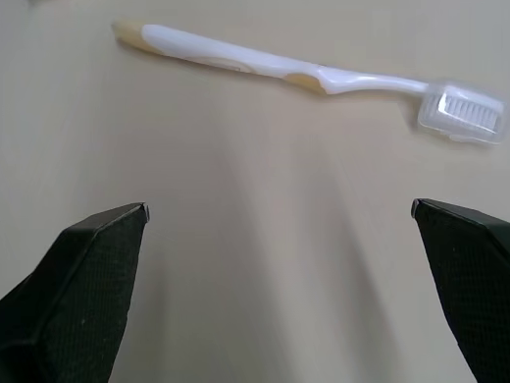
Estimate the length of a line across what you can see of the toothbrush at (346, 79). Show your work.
Physical size ≈ 15.9 cm
Edges: (154, 24), (505, 126)
Apparent size = √((505 − 154)² + (126 − 24)²) = 366 px
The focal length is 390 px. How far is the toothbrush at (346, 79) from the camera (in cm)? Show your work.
Depth = focal length × physical size / apparent size = 390 × 15.9 / 366 = 16.9 cm
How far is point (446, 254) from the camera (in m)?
0.087
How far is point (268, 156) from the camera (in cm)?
16.7
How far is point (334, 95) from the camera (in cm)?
17.3
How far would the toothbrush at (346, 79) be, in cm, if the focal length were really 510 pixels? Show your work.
Depth = focal length × physical size / apparent size = 510 × 15.9 / 366 = 22.2 cm
